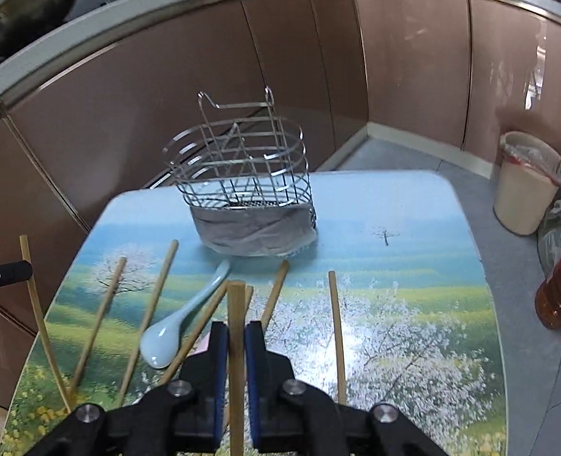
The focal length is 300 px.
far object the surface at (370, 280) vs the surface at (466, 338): surface at (370, 280)
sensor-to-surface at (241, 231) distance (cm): 31.5
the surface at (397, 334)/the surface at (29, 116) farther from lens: surface at (29, 116)
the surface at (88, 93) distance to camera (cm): 40.8
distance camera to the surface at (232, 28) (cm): 58.0
